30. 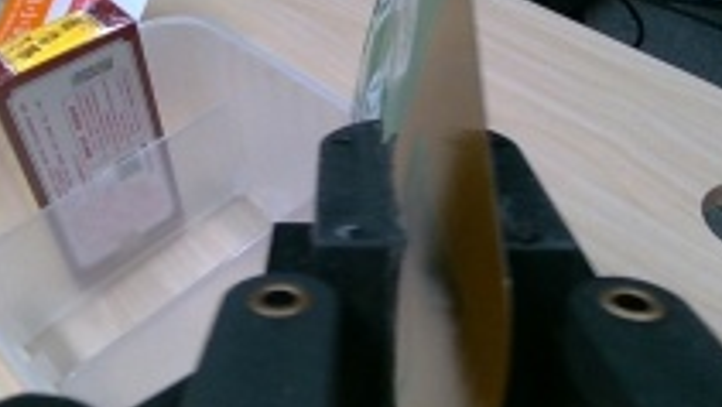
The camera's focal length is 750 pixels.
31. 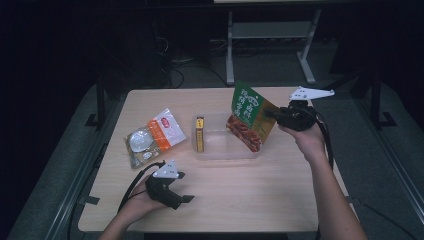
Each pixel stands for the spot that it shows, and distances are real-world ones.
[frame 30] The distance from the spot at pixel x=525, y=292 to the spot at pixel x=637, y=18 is 181.3 cm.
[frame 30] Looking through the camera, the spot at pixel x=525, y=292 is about 7.8 cm away.
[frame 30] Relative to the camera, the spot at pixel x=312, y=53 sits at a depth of 46.8 cm.
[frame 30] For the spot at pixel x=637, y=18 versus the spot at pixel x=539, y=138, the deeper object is the spot at pixel x=637, y=18.
